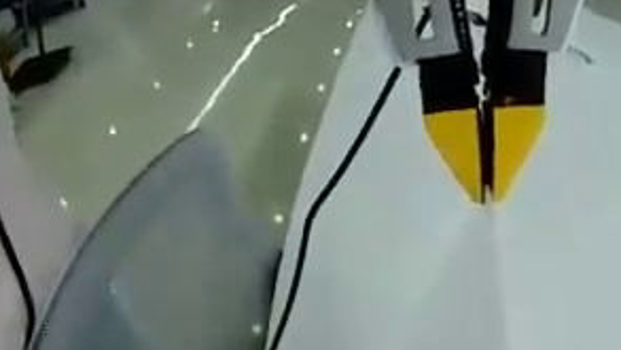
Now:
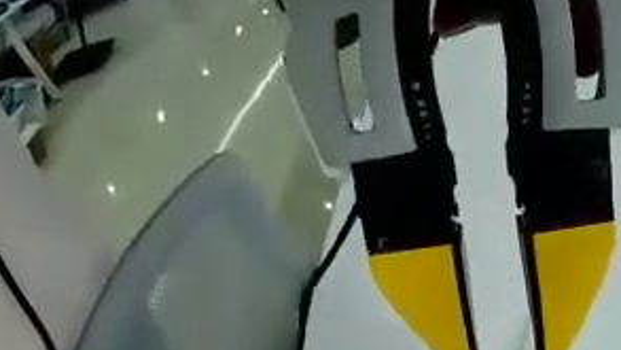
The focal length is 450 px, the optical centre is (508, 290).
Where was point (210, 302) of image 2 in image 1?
[179, 288]
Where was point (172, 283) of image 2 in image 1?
[143, 266]
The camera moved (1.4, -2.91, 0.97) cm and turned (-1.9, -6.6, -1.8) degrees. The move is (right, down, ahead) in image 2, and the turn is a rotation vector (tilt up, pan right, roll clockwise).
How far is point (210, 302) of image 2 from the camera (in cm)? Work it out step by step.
Match in image 1: (179, 288)
Lens distortion: too large to triangulate
Depth ≈ 30.9 cm
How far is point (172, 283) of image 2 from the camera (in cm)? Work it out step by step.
Match in image 1: (143, 266)
Lens distortion: too large to triangulate
Depth ≈ 26.9 cm
